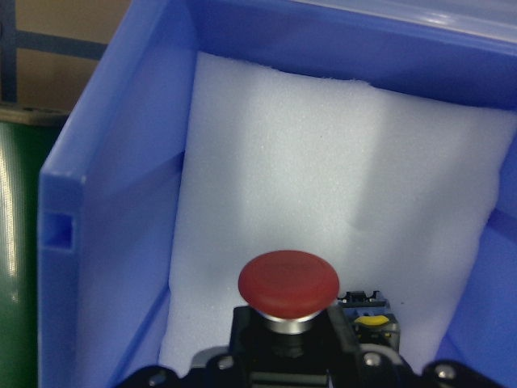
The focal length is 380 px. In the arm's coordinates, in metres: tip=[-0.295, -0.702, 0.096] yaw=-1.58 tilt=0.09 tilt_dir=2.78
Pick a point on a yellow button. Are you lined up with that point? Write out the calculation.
Yellow button: pixel (380, 319)
Spot straight below the gripper: (287, 329)
Offset right in the picture ≈ 0.048 m
Offset up in the picture ≈ -0.012 m, ignoring height (the point only appears above the landing spot because of the viewpoint)
Picture right, in the arm's axes = (cos(yaw), sin(yaw)) = (cos(-1.58), sin(-1.58)) = (-0.009, -1.000)
Picture up, in the arm's axes = (-sin(yaw), cos(yaw)) = (1.000, -0.009)
Move = offset right * picture right + offset up * picture up = 0.048 * (-0.009, -1.000) + (-0.012) * (1.000, -0.009) = (-0.012, -0.048) m
New position = tip + move = (-0.295, -0.702) + (-0.012, -0.048) = (-0.307, -0.750) m
Length of the move = sqrt((-0.012)^2 + (-0.048)^2) = 0.049 m
Lined up (within 0.02 m)? 0.049 >= 0.02, so no
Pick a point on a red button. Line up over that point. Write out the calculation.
Red button: pixel (287, 284)
Spot straight below the gripper: (287, 329)
Offset right in the picture ≈ 0.000 m
Offset up in the picture ≈ 0.023 m
Picture right, in the arm's axes = (cos(yaw), sin(yaw)) = (cos(-1.58), sin(-1.58)) = (-0.009, -1.000)
Picture up, in the arm's axes = (-sin(yaw), cos(yaw)) = (1.000, -0.009)
Move = offset right * picture right + offset up * picture up = 0.000 * (-0.009, -1.000) + 0.023 * (1.000, -0.009) = (0.023, 0.000) m
New position = tip + move = (-0.295, -0.702) + (0.023, 0.000) = (-0.272, -0.702) m
Length of the move = sqrt(0.023^2 + 0.000^2) = 0.023 m
Lined up before the move (within 0.02 m)? 0.023 >= 0.02, so no
